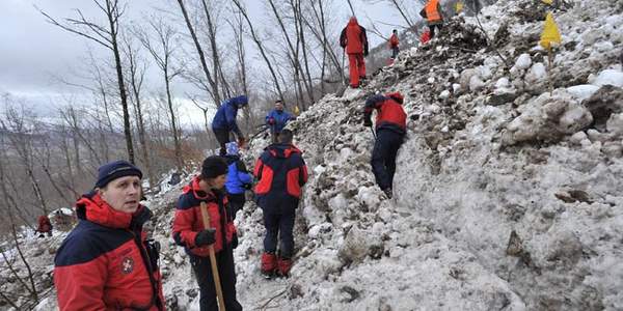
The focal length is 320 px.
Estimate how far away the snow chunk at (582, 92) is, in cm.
307.8
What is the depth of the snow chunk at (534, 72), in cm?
386.9
